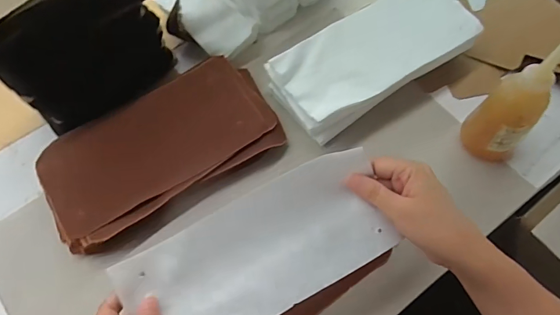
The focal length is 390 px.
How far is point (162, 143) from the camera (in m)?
0.460
